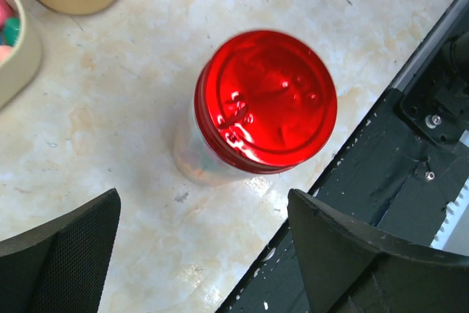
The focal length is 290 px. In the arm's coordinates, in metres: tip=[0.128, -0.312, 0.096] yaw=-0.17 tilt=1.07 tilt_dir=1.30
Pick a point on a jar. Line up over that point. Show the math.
Jar: pixel (254, 127)
Where the gripper would land: (183, 203)
Gap right in the picture ≈ 0.013 m
Gap up in the picture ≈ 0.026 m
Picture right, in the arm's axes = (cos(yaw), sin(yaw)) = (cos(-0.17), sin(-0.17)) = (0.986, -0.169)
Picture up, in the arm's axes = (-sin(yaw), cos(yaw)) = (0.169, 0.986)
Move = gap right × picture right + gap up × picture up = 0.013 × (0.986, -0.169) + 0.026 × (0.169, 0.986) = (0.017, 0.023) m
New position = tip + move = (0.128, -0.312) + (0.017, 0.023) = (0.145, -0.289) m
Length of the move = √(0.017² + 0.023²) = 0.029 m
Lined up before the move (within 0.02 m)? 0.029 ≥ 0.02, so no
